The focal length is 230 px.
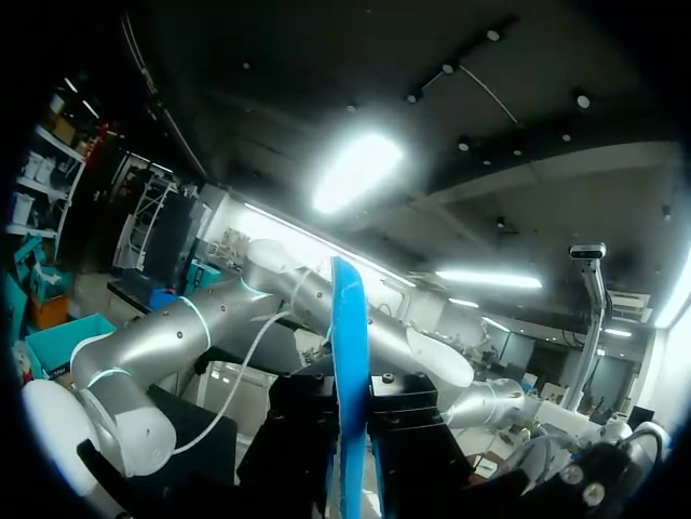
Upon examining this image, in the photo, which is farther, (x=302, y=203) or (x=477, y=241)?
(x=302, y=203)

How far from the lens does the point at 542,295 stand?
143.72 inches

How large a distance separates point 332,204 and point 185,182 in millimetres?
3560

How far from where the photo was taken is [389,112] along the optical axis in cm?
176.1

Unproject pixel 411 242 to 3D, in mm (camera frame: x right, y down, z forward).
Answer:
(1080, -534, 4457)

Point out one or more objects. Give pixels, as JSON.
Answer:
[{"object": "insole", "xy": [348, 358]}]

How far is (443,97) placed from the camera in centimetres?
135.5

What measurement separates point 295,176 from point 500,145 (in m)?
3.345

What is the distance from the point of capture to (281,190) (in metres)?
4.598

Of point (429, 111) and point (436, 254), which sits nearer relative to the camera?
point (429, 111)

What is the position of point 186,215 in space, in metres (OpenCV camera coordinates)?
(-1.241, -0.389, 1.276)

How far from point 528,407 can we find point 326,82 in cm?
256.6

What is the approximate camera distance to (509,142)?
1382 millimetres

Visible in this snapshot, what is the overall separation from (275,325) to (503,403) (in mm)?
1981

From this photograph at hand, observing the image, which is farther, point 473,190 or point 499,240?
point 499,240

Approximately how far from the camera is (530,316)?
4743 millimetres

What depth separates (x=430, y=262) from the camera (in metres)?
4.946

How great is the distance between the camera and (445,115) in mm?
1519
